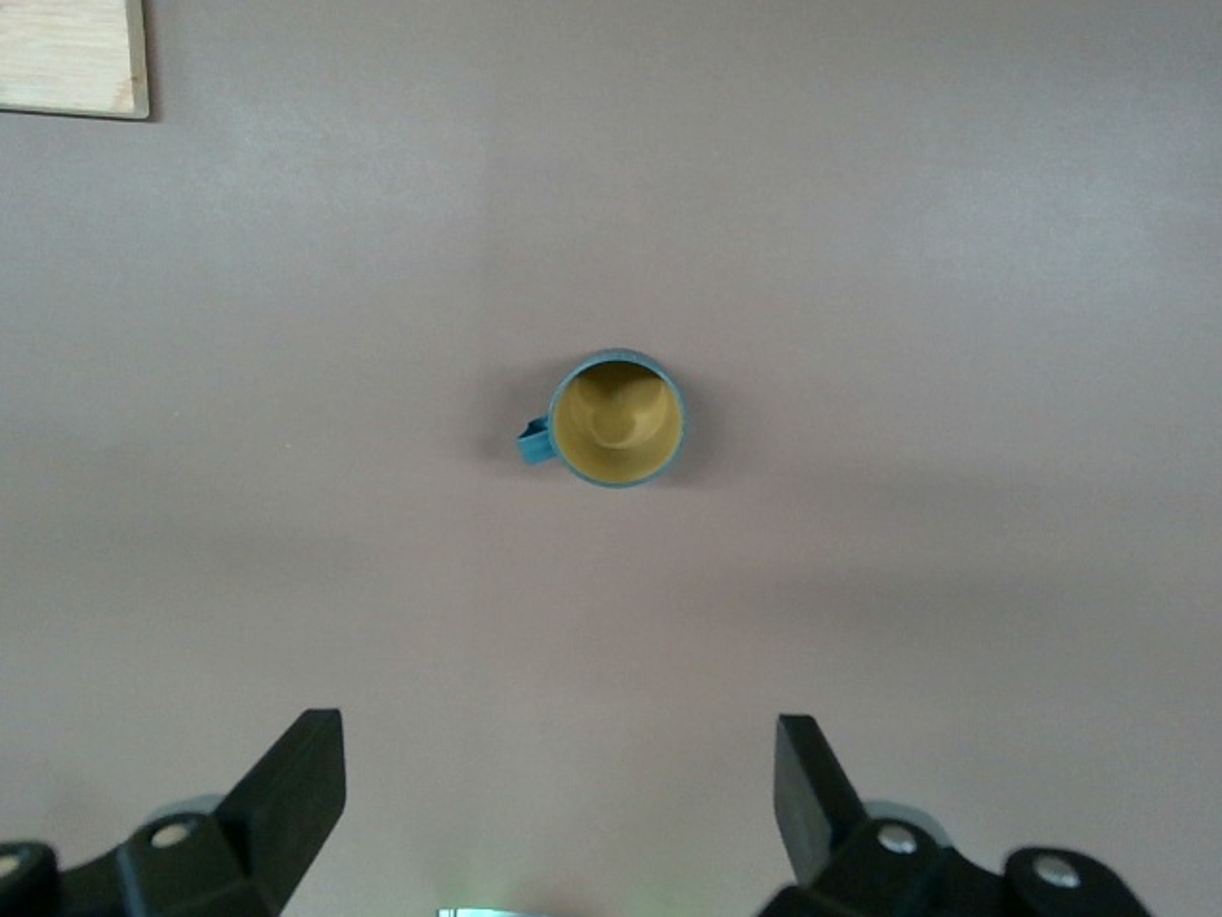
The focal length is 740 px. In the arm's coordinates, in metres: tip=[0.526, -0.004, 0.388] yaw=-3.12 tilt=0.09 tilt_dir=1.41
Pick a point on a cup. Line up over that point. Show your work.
Cup: pixel (613, 425)
Going straight down, the gripper lands at: (604, 434)
Error right in the picture ~ 0.007 m
Error up in the picture ~ 0.007 m
Picture right, in the arm's axes = (cos(yaw), sin(yaw)) = (cos(-3.12), sin(-3.12)) = (-1.000, -0.022)
Picture up, in the arm's axes = (-sin(yaw), cos(yaw)) = (0.022, -1.000)
Move = error right * picture right + error up * picture up = 0.007 * (-1.000, -0.022) + 0.007 * (0.022, -1.000) = (-0.007, -0.007) m
Goal = tip + move = (0.526, -0.004) + (-0.007, -0.007) = (0.519, -0.011) m
Distance to move = sqrt((-0.007)**2 + (-0.007)**2) = 0.010 m
Lined up before the move (within 0.02 m)? 0.010 < 0.02, so yes
